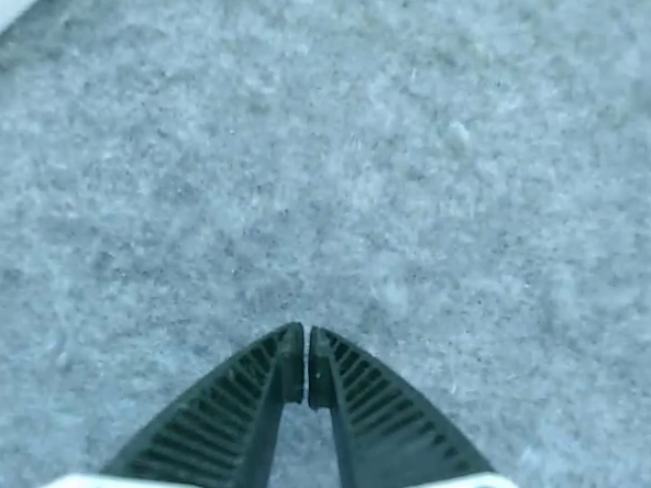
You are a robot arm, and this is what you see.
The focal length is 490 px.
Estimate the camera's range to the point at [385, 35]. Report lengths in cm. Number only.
14.8
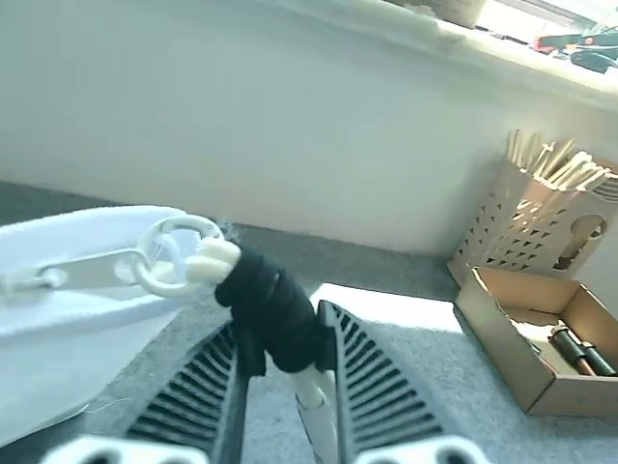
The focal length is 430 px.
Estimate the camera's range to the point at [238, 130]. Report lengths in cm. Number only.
46.0
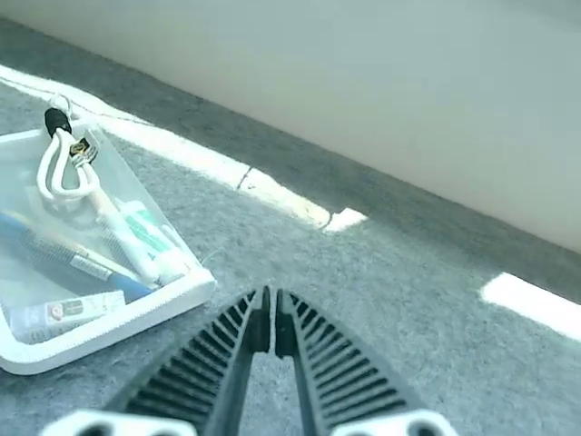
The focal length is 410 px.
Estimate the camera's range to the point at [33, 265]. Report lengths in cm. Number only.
27.7
